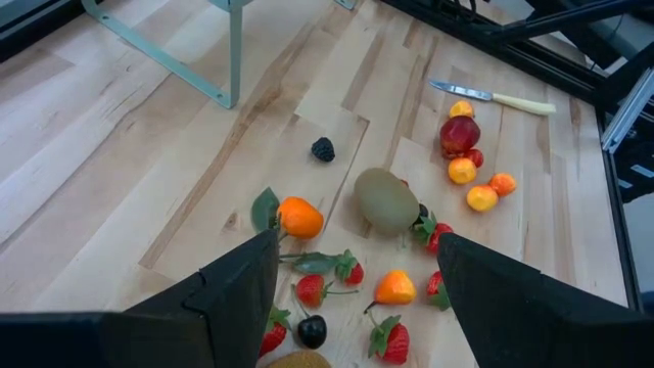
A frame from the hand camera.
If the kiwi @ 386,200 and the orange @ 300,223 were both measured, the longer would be the kiwi.
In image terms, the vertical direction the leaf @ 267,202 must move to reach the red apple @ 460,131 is up.
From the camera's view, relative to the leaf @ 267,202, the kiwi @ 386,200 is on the right.
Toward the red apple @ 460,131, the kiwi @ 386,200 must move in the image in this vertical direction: up.
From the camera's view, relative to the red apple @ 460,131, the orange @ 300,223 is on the left.
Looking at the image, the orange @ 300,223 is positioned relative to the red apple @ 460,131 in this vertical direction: down.
